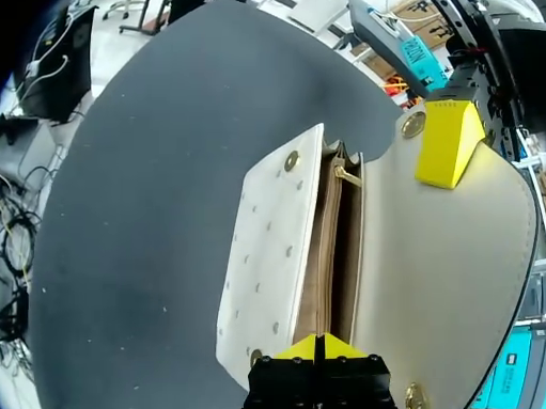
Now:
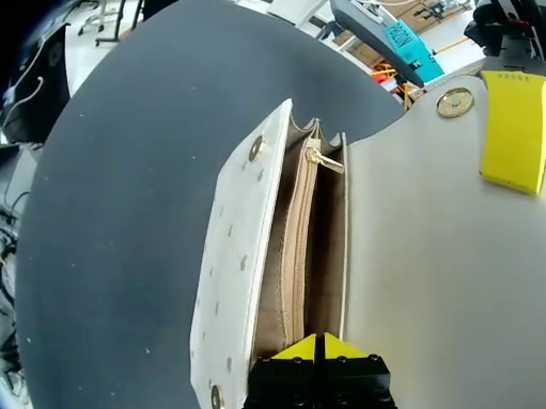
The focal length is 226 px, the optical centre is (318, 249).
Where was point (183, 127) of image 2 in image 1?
[214, 127]
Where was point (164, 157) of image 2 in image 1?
[196, 151]
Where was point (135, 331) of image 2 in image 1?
[157, 303]
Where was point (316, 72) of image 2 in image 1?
[333, 85]
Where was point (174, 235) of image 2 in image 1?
[203, 221]
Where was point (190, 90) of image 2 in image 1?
[221, 93]
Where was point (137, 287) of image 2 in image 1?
[164, 263]
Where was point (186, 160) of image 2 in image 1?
[217, 156]
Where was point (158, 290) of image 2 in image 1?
[184, 268]
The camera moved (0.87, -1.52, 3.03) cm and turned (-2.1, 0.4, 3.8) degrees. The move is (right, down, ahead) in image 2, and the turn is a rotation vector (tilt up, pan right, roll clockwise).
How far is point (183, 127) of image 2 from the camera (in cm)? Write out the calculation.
In image 1: (214, 127)
Lens distortion: too large to triangulate
Depth by eye ≈ 17.9 cm
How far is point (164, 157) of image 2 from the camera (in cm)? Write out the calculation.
In image 1: (196, 151)
Lens distortion: too large to triangulate
Depth by eye ≈ 16.6 cm
